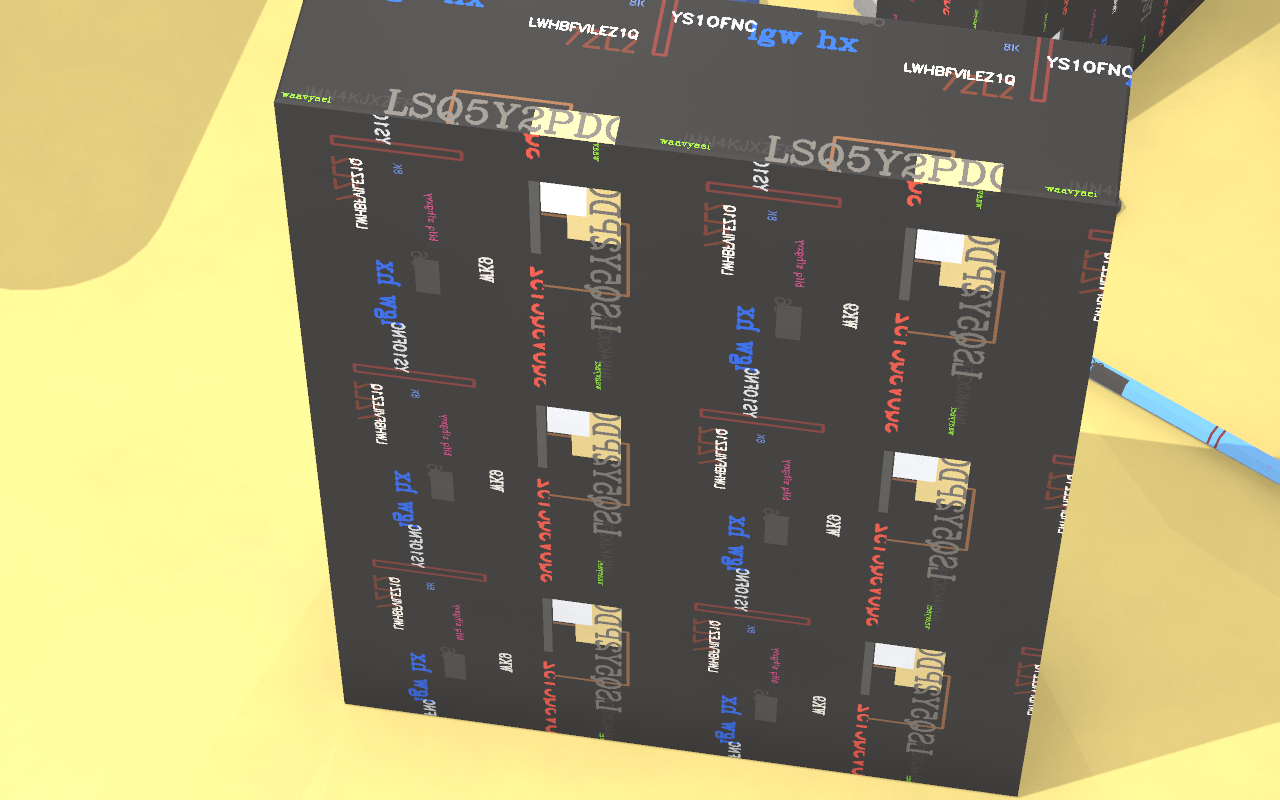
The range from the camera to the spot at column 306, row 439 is 1.22 m.
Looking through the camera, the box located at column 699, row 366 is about 0.99 m away.
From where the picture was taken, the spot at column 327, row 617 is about 1.18 m away.
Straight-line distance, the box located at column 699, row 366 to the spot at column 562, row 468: 0.07 m.
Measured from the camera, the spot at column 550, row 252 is 0.96 m away.
